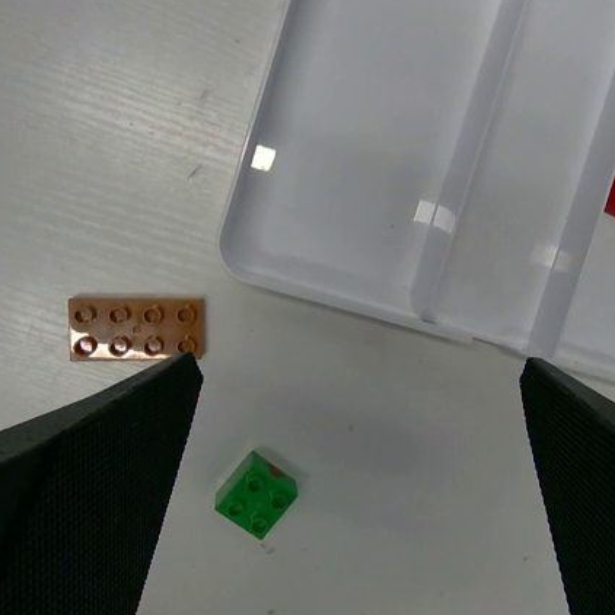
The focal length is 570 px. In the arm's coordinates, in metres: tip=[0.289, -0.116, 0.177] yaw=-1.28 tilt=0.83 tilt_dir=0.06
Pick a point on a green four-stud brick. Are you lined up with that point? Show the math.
Green four-stud brick: pixel (257, 494)
Where the gripper would land if lowered vertically: (298, 307)
Error right in the image: about -0.024 m
Error up in the image: about -0.097 m
Image right, in the arm's axes = (cos(yaw), sin(yaw)) = (cos(-1.28), sin(-1.28)) = (0.287, -0.958)
Image up, in the arm's axes = (-sin(yaw), cos(yaw)) = (0.958, 0.287)
Move = error right * image right + error up * image up = -0.024 * (0.287, -0.958) + (-0.097) * (0.958, 0.287) = (-0.100, -0.005) m
New position = tip + move = (0.289, -0.116) + (-0.100, -0.005) = (0.189, -0.121) m
Length of the move = sqrt((-0.100)^2 + (-0.005)^2) = 0.100 m
Lined up (within 0.02 m)? 0.100 >= 0.02, so no
